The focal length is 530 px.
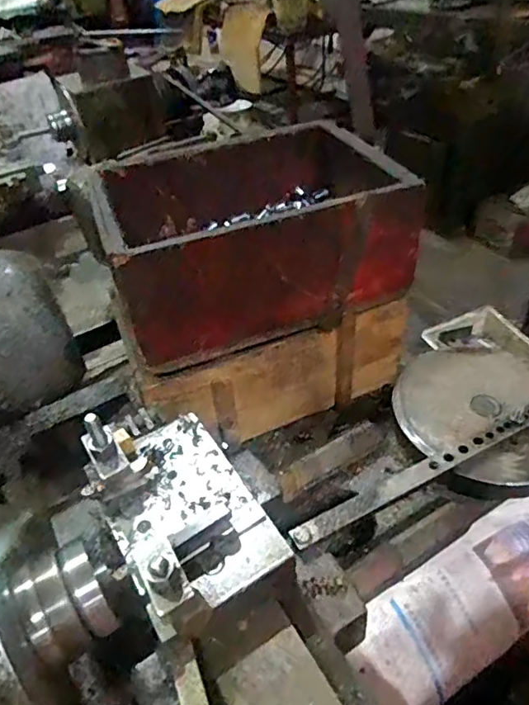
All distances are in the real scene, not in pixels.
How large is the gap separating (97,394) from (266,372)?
330mm

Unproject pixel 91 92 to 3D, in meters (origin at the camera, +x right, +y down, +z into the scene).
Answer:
(-0.377, -0.566, 1.155)

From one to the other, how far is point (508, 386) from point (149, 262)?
40.9 centimetres

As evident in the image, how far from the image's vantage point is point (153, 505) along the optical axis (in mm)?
452

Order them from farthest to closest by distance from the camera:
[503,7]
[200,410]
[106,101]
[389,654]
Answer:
[503,7] → [106,101] → [200,410] → [389,654]

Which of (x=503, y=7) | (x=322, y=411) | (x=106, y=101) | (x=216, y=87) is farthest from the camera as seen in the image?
(x=503, y=7)

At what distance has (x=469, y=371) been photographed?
609 millimetres

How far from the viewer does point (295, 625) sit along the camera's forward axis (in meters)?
0.411

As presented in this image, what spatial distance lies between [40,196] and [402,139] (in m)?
1.824

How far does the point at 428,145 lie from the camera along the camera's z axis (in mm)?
2477

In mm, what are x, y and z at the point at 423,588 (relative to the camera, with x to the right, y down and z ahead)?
(160, 237, 539)

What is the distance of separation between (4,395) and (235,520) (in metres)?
0.310

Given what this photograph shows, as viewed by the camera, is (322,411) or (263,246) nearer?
(263,246)

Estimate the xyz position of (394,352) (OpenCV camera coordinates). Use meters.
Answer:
(0.182, -0.001, 0.752)

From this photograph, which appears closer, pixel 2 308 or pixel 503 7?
pixel 2 308

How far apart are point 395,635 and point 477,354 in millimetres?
318

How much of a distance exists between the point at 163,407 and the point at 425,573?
336 millimetres

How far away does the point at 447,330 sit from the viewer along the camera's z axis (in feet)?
2.704

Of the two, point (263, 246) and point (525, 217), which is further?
point (525, 217)

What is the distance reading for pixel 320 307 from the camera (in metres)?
0.640

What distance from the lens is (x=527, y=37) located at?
6.187ft

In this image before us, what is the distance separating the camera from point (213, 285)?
573mm

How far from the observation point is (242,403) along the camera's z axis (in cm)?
69.5
